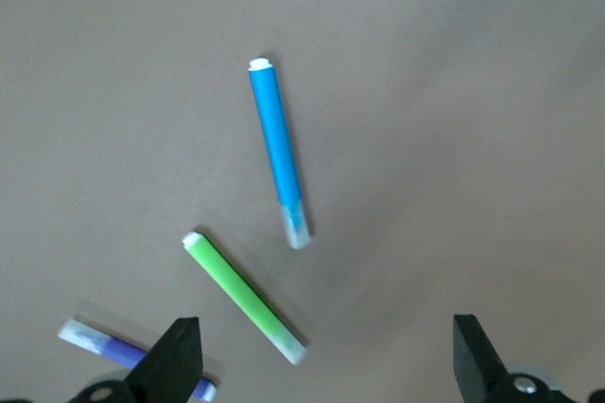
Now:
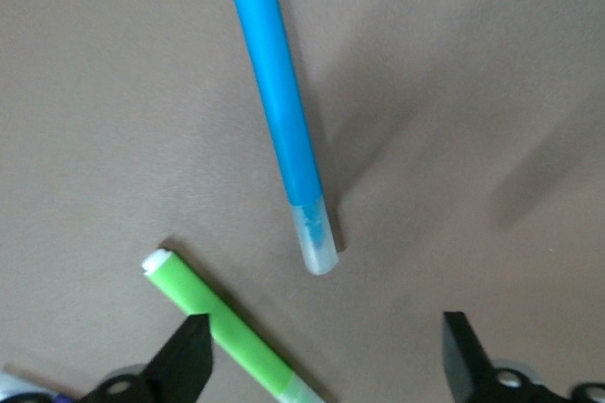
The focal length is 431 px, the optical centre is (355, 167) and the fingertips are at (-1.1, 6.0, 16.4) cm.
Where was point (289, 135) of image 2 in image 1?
[281, 164]
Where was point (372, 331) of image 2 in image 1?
[332, 290]
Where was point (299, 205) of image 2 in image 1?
[285, 205]
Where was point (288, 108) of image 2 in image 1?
[281, 150]
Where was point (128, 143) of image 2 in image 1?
[176, 163]
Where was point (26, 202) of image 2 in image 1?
[104, 200]
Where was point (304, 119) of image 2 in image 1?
[291, 153]
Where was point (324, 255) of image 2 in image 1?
[301, 237]
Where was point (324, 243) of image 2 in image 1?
[301, 230]
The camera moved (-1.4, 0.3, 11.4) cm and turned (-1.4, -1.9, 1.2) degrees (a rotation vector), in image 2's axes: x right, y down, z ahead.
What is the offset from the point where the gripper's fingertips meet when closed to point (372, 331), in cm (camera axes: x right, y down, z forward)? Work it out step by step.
Same point in image 1: (332, 290)
Lens distortion: small
Corrected for the turn = (332, 290) rotated by (1.4, 1.9, -1.2) degrees = (349, 279)
Parallax in y = 279 − 331 = -52 px
Pixels from centre = 279 − 167 = 112 px
Depth = (focal length × move down − pixels from centre × move ahead) / parallax = (431 × 0.3 − 112 × 11.4) / (-52) = (129.3 − 1276.8) / (-52) = -1147.5 / (-52) = 22.1 cm
Right of the camera = (x − centre x) × depth / focal length = (372 − 355) × 22.1 / 431 = 0.9 cm
Down from the camera = (y − centre y) × depth / focal length = (331 − 167) × 22.1 / 431 = 8.4 cm
From the fingertips = (right, down, depth) − fingertips = (0.9, 8.4, 22.1) − (-1.1, 6.0, 16.4) = (2.0, 2.4, 5.7) cm
Between the fingers? no
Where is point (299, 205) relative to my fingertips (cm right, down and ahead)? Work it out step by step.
Same point in image 1: (285, 205)
Lens distortion: small
Corrected for the turn = (285, 205) rotated by (1.4, 1.9, -1.2) degrees = (300, 196)
Parallax in y = 196 − 205 = -9 px, too small to triangulate
Depth ≈ 18.3 cm
Right of the camera = (x − centre x) × depth / focal length = (299 − 355) × 18.3 / 431 = -2.4 cm
Down from the camera = (y − centre y) × depth / focal length = (205 − 167) × 18.3 / 431 = 1.6 cm
From the fingertips = (right, down, depth) − fingertips = (-2.4, 1.6, 18.3) − (-1.1, 6.0, 16.4) = (-1.3, -4.4, 1.9) cm
Between the fingers? no
